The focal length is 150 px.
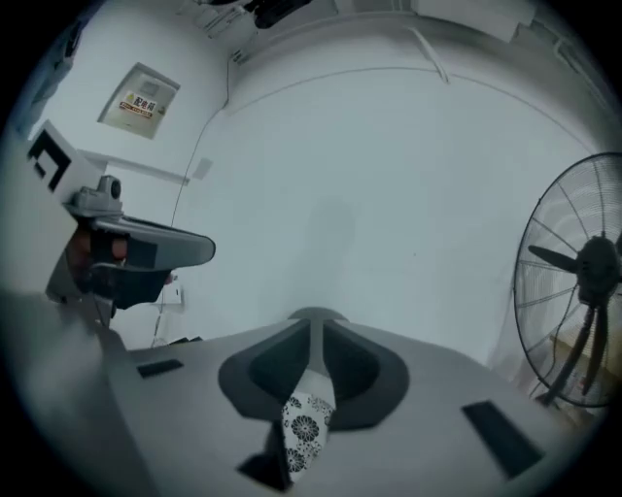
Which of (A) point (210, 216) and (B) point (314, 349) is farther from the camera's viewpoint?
(A) point (210, 216)

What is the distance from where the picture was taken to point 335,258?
0.625m

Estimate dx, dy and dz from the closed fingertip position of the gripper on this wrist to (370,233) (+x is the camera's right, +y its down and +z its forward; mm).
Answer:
(237, -108, 472)

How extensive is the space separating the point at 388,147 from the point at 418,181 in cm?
20.8

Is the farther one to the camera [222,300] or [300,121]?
[222,300]

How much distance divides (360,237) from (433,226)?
30.8cm

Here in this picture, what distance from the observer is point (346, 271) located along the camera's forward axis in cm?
60.8

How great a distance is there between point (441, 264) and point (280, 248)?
724 mm

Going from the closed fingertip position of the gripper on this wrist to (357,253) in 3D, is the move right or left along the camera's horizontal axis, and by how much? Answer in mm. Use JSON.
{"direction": "right", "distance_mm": 183}

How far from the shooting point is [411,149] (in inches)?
20.17

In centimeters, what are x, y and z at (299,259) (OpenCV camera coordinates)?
(-7.0, 6.0, 68.5)

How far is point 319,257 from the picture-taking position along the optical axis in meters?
0.652

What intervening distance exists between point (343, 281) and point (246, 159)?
96.5cm

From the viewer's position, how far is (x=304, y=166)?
69.4 cm

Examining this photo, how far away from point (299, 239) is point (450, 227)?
65.7 centimetres

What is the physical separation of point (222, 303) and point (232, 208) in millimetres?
652

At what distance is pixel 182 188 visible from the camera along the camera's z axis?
93.4cm

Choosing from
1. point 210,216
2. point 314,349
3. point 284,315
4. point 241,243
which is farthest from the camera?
point 210,216

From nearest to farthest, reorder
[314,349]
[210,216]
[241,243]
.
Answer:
[314,349], [241,243], [210,216]

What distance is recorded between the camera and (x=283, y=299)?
2.326 ft

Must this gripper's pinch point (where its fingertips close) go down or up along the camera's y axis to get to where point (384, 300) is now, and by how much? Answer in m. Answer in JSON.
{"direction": "down", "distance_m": 0.166}

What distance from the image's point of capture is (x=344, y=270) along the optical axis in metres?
0.611

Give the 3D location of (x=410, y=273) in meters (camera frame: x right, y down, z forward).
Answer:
(0.380, 0.104, 0.517)

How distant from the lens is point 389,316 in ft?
1.756

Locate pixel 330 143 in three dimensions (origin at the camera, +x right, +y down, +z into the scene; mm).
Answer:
(82, -523, 646)

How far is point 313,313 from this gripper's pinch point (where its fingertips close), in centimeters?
51.6

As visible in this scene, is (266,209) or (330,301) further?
(266,209)
